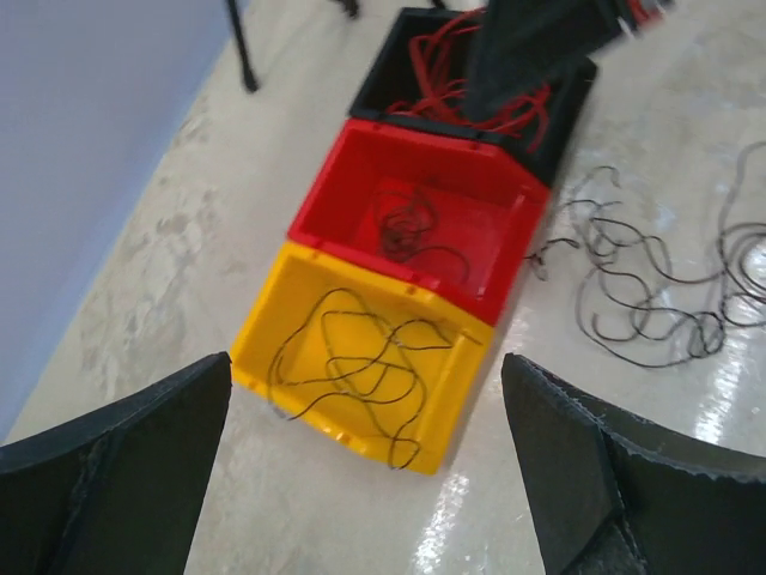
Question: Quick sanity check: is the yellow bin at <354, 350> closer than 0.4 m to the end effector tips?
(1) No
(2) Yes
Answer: (2)

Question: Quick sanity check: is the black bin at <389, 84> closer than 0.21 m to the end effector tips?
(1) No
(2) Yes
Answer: (1)

